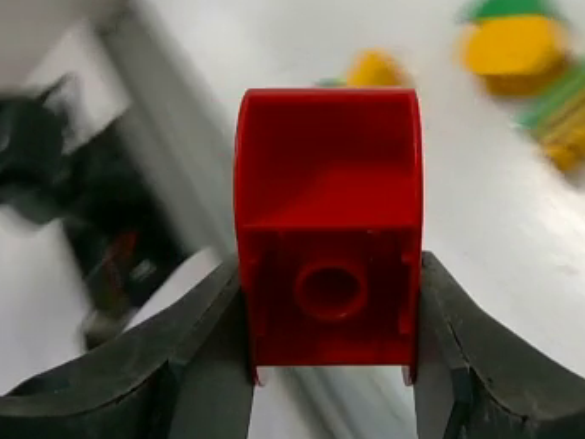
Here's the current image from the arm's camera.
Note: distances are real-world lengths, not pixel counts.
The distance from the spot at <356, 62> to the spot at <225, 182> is 0.144 meters.
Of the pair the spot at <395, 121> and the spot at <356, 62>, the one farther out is the spot at <356, 62>.
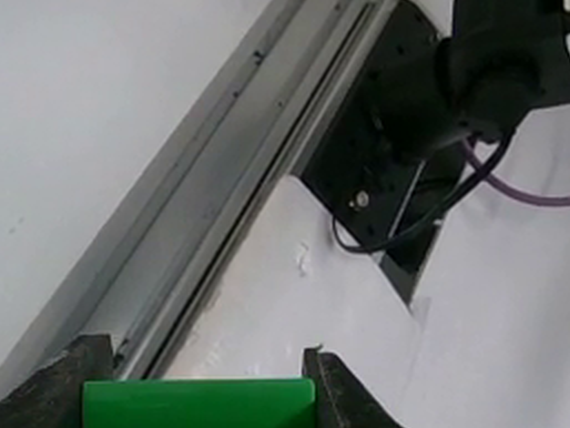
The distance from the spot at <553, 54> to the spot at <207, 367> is 0.243 meters.
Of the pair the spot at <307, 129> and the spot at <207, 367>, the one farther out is the spot at <307, 129>.
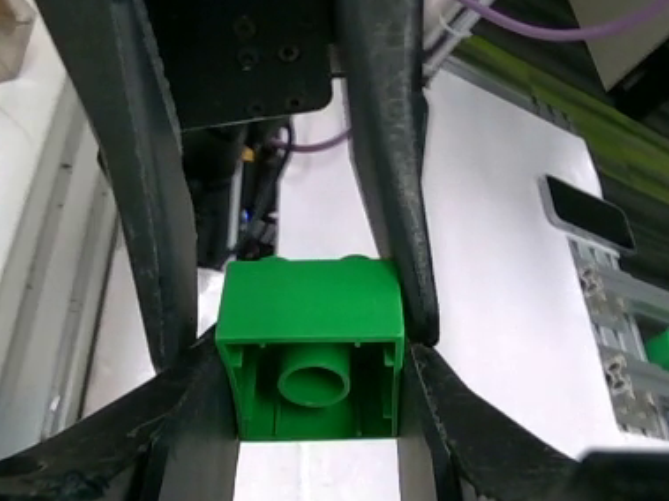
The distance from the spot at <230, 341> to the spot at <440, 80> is 0.804 meters.
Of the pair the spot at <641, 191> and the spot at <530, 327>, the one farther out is the spot at <641, 191>.
